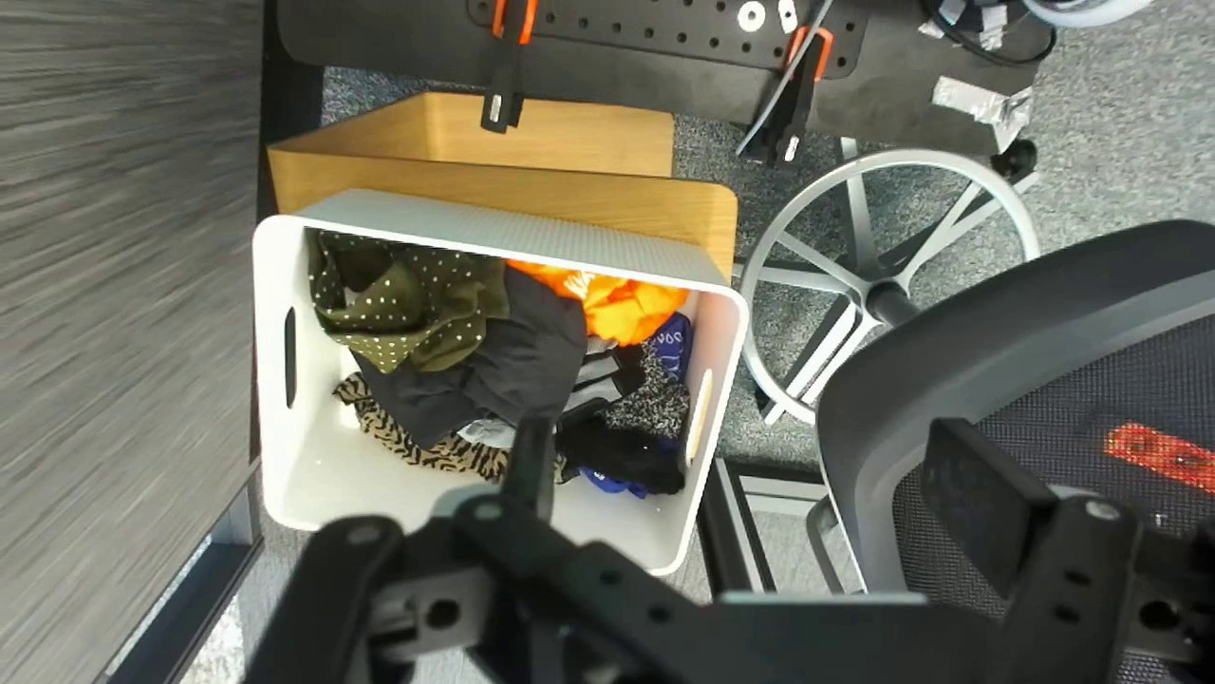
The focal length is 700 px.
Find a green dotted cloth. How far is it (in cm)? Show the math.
Pixel: (406, 297)
Edges: (312, 294), (485, 321)
Apparent span = sqrt((485 - 312)^2 + (321 - 294)^2) = 175 px
Actual span: about 14.8 cm
Depth = focal length * actual span / apparent span = 700 * 14.8 / 175 = 59.2 cm
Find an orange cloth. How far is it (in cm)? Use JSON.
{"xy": [630, 307], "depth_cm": 65.1}
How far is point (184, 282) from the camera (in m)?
0.947
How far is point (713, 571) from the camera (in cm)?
133.5
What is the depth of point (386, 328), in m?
0.614
